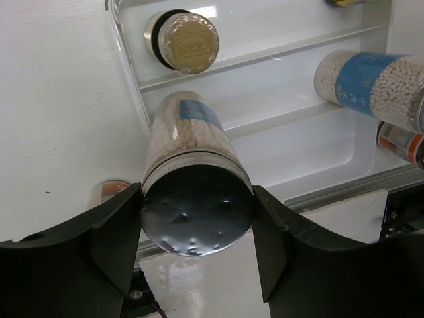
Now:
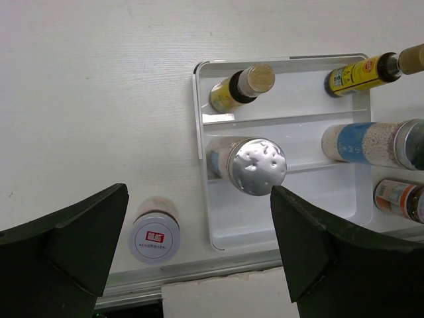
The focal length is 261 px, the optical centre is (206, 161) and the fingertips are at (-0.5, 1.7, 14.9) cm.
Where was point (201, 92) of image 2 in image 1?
[128, 36]
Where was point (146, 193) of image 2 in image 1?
[94, 177]
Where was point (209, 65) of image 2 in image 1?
out of view
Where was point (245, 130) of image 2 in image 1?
[204, 82]
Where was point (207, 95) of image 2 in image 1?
[141, 35]
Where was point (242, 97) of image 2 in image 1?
[171, 67]
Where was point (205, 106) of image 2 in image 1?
[141, 53]
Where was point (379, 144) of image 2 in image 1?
[397, 102]
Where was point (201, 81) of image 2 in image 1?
[126, 15]
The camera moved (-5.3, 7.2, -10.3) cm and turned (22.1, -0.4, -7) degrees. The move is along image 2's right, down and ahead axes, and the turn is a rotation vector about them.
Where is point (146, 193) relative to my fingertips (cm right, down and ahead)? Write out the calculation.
Same point in image 1: (94, 177)
Lens distortion: small
Corrected for the turn = (94, 177) rotated by (-22.1, 0.4, 7) degrees = (78, 270)
Parallax in y = 270 - 193 = 77 px
Pixels from centre = 270 - 161 = 109 px
Depth = (focal length * move down - pixels from centre * move ahead) / parallax = (261 * 7.2 - 109 * (-10.3)) / 77 = (1879.2 - (-1122.7)) / 77 = 3001.9 / 77 = 39.0 cm
Right of the camera: about -9.1 cm
Down from the camera: about 4.7 cm
From the fingertips = (right, down, depth) - fingertips = (-9.1, 4.7, 39.0) - (-0.5, 1.7, 14.9) = (-8.6, 3.0, 24.1) cm
Between the fingers? no
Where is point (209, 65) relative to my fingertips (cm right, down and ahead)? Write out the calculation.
Same point in image 1: out of view, so can't triangulate
Depth: about 35.2 cm
Right of the camera: about 0.4 cm
Down from the camera: about -13.1 cm
From the fingertips = (right, down, depth) - fingertips = (0.4, -13.1, 35.2) - (-0.5, 1.7, 14.9) = (0.9, -14.8, 20.3) cm
Between the fingers? no
